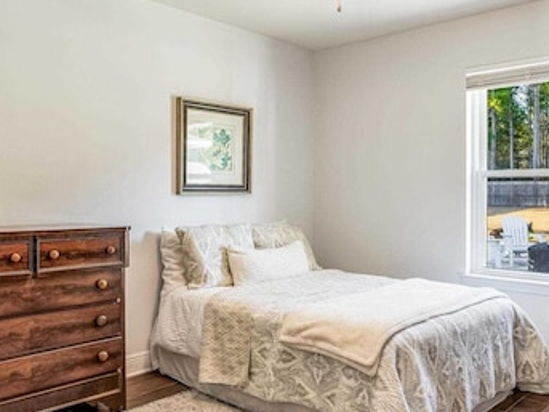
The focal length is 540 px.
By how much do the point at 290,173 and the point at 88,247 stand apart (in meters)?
2.08

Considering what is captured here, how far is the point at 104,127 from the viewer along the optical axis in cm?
333

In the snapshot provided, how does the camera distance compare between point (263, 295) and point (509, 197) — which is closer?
point (263, 295)

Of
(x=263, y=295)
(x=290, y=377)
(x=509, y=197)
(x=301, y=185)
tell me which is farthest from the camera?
(x=301, y=185)

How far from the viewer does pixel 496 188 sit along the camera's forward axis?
143 inches

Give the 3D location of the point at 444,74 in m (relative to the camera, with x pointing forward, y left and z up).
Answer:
(3.79, -1.20, 0.93)

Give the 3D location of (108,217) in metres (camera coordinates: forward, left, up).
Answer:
(3.35, 1.01, -0.07)

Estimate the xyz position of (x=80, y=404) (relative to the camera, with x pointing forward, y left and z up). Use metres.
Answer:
(2.95, 1.03, -1.06)

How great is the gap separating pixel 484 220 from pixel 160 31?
8.26 ft

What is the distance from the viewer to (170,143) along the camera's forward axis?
12.0 ft

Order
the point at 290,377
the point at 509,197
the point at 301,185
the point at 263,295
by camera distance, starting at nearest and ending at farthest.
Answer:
the point at 290,377 < the point at 263,295 < the point at 509,197 < the point at 301,185

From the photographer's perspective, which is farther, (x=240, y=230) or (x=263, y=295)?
(x=240, y=230)

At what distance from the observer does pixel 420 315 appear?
2.47 metres

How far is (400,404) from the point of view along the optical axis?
6.88 ft

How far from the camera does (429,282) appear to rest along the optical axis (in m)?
3.20

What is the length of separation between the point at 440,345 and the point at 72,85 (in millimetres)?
2446

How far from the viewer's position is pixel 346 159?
14.5 ft

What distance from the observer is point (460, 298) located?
2792 mm

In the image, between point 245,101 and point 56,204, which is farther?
point 245,101

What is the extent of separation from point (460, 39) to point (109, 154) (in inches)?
96.7

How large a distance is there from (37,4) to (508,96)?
116 inches

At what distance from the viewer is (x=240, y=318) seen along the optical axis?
9.28 ft

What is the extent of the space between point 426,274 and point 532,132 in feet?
4.00
